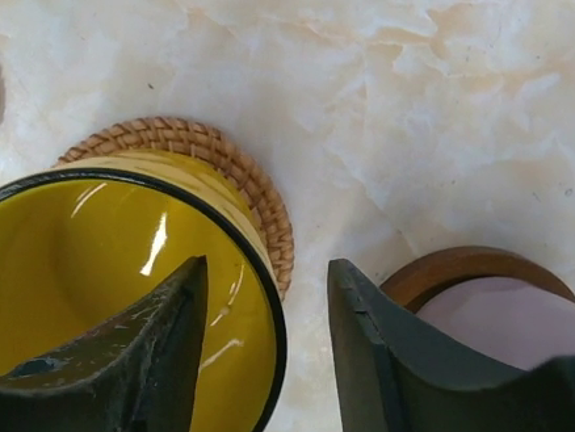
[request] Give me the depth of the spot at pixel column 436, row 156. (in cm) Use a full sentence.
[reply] In camera coordinates, the spot at pixel column 436, row 156 has a depth of 21 cm.
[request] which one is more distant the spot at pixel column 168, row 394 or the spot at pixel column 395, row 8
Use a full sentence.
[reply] Comparing the spot at pixel column 395, row 8 and the spot at pixel column 168, row 394, the more distant object is the spot at pixel column 395, row 8.
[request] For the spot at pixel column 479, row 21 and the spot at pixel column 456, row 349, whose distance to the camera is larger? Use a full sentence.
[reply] Depth comparison of the spot at pixel column 479, row 21 and the spot at pixel column 456, row 349: the farther is the spot at pixel column 479, row 21.
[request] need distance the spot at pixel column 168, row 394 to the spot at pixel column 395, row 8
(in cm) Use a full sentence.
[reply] Going straight from the spot at pixel column 168, row 394 to the spot at pixel column 395, row 8 covers 17 cm.
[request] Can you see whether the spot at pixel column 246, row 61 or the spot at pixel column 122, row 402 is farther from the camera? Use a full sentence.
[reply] Between the spot at pixel column 246, row 61 and the spot at pixel column 122, row 402, the one lying at greater depth is the spot at pixel column 246, row 61.
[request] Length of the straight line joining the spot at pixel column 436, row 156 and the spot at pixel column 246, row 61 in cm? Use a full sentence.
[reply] The spot at pixel column 436, row 156 and the spot at pixel column 246, row 61 sit about 9 cm from each other.
